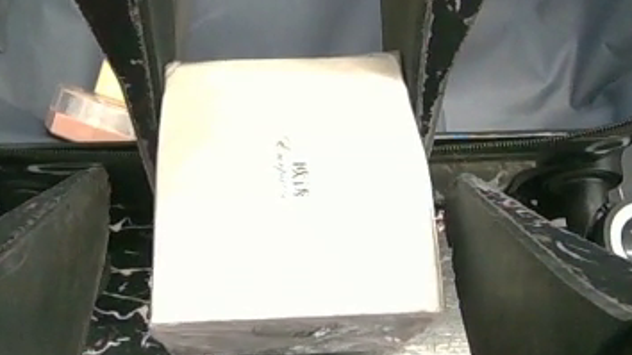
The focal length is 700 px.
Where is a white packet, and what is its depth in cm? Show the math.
Location: (291, 220)
Edge pixels: (156, 211), (431, 200)
Size in pixels = √((431 − 156)² + (211 − 200)²) = 275 px
Physical size ≈ 5.4 cm
Depth = focal length × physical size ÷ size in pixels = 700 × 5.4 ÷ 275 = 13.7 cm
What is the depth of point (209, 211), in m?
0.136
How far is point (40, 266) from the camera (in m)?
0.106
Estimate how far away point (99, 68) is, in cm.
48.8
